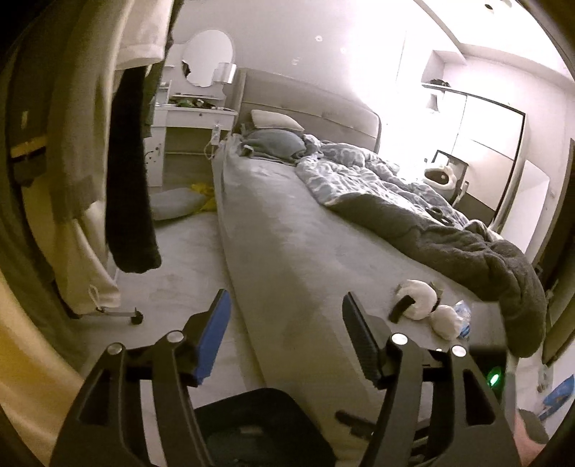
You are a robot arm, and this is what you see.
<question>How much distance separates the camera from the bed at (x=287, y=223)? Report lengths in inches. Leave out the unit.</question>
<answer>22.3</answer>
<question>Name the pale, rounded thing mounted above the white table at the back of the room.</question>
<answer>It is a mirror.</answer>
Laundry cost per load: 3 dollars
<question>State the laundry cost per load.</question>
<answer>3 dollars</answer>
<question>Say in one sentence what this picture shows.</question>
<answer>It shows a bedroom with a large bed, hanging clothes and a dressing table, seen past the dark fingers of a gripper.</answer>
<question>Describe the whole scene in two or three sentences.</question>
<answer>A bedroom is seen from a low, tilted angle, with a large bed covered in a plain sheet running through the middle. Clothes hang on the left, a white dressing table with a mirror stands at the back, and a rumpled blanket and some soft items lie on the bed. Dark gripper fingers show along the bottom edge.</answer>
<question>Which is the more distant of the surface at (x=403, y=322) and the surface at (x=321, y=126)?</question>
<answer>surface at (x=321, y=126)</answer>
